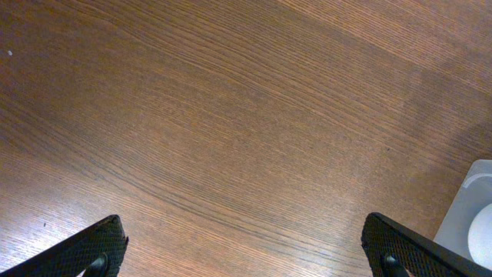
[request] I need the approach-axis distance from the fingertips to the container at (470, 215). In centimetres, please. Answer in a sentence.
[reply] Measured along the approach axis, the fingertips are short of the container at (470, 215) by 16.1 cm.
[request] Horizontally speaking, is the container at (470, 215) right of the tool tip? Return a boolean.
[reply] true
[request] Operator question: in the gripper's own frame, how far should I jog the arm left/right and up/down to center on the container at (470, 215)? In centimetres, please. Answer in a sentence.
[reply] To line the gripper up with the container at (470, 215) in its own frame, it should move 27.5 cm to the right and 14.5 cm down.
